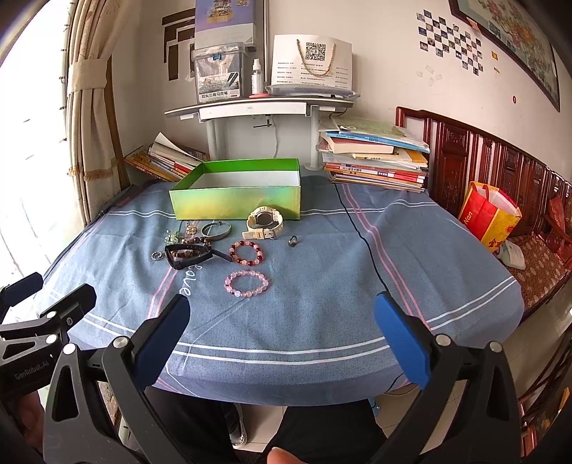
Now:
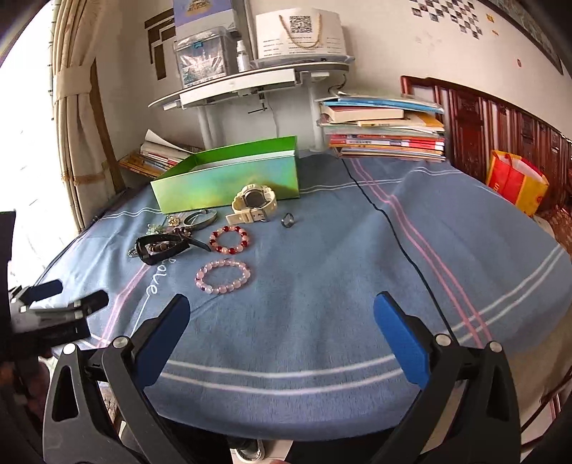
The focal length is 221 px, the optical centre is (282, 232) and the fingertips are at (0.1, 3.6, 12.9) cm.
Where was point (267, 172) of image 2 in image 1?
[275, 196]
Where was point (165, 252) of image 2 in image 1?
[192, 260]
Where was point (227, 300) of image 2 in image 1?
[253, 302]
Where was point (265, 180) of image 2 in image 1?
[273, 203]
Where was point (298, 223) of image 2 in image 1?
[300, 244]
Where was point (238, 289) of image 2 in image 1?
[260, 294]
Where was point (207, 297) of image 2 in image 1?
[237, 300]
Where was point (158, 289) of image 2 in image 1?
[191, 291]
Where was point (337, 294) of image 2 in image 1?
[331, 303]
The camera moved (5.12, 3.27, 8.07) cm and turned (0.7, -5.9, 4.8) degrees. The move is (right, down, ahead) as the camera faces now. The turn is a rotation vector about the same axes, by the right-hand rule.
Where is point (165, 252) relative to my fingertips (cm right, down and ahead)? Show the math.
Match in image 1: (192, 260)
Lens distortion: too large to triangulate
Estimated depth ≈ 26.5 cm
Right of the camera ≈ -15.7 cm
Down from the camera ≈ 2.8 cm
Offset = (right, down, depth) - fingertips = (-15.7, 2.8, 26.5) - (0.1, 3.6, 12.9) = (-15.8, -0.8, 13.6) cm
Between the fingers? no
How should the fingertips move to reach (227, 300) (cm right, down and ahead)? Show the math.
Match in image 1: (253, 302)
Lens distortion: small
With the camera's turn undone = (253, 302) rotated by (-0.7, 5.9, -4.8) degrees = (282, 306)
Shift in x = 282 - 227 = 55 px
Pixels from centre = 282 - 282 = 0 px
Depth = (focal length × move right - pixels from centre × move ahead) / shift = (221 × 5.12 - 0 × 8.07) / 55 = (1131.52 - 0) / 55 = 1131.52 / 55 = 20.6 cm
Right of the camera ≈ -5.5 cm
Down from the camera ≈ 6.8 cm
Offset = (right, down, depth) - fingertips = (-5.5, 6.8, 20.6) - (0.1, 3.6, 12.9) = (-5.6, 3.2, 7.7) cm
Between the fingers? no
